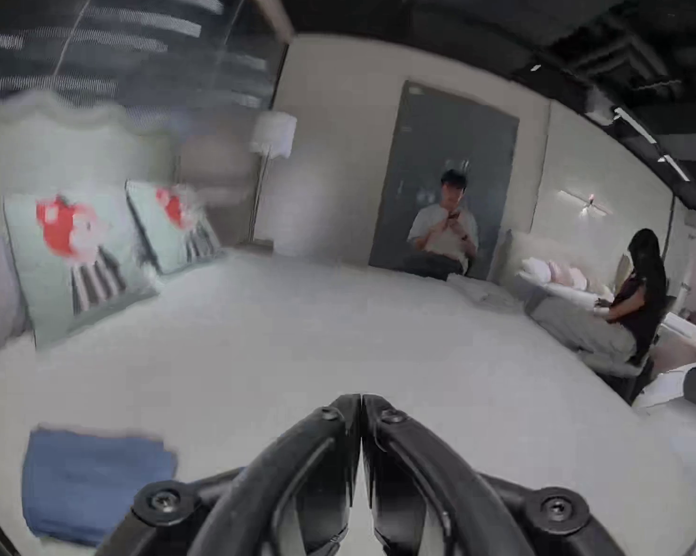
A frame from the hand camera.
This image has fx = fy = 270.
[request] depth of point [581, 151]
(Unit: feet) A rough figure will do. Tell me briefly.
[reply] Estimated at 8 ft.
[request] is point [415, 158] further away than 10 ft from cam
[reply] Nope
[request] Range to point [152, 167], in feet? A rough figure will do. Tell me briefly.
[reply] Roughly 4 ft.
